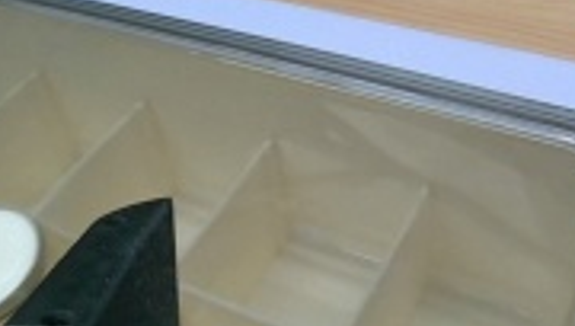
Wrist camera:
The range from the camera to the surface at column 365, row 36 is 35.5 centimetres.
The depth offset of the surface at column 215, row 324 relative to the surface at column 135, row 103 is -6.2 centimetres.
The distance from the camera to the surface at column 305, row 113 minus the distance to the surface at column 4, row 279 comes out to 5.1 centimetres.
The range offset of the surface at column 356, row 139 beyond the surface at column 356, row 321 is 3.2 centimetres.
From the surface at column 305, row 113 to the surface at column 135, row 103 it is 7.8 centimetres.
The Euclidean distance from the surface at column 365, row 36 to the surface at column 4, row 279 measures 23.2 centimetres.
